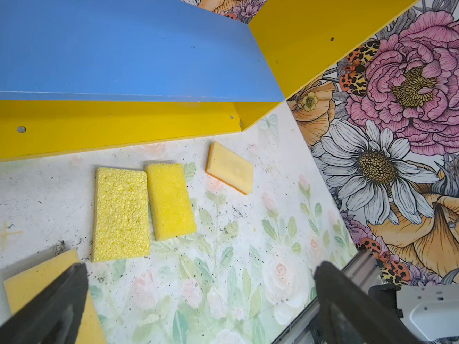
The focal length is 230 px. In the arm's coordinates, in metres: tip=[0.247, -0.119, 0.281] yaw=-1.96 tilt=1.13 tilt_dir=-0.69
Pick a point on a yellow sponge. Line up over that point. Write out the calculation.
Yellow sponge: pixel (168, 190)
Going straight down, the gripper lands at: (80, 300)
Offset right in the image ≈ 0.096 m
Offset up in the image ≈ 0.148 m
Image right, in the arm's axes = (cos(yaw), sin(yaw)) = (cos(-1.96), sin(-1.96)) = (-0.379, -0.925)
Image up, in the arm's axes = (-sin(yaw), cos(yaw)) = (0.925, -0.379)
Move = offset right * image right + offset up * image up = 0.096 * (-0.379, -0.925) + 0.148 * (0.925, -0.379) = (0.101, -0.145) m
Goal = tip + move = (0.247, -0.119) + (0.101, -0.145) = (0.348, -0.264) m
Length of the move = sqrt(0.101^2 + (-0.145)^2) = 0.177 m
Lined up to begin with (within 0.02 m)? 0.177 >= 0.02, so no
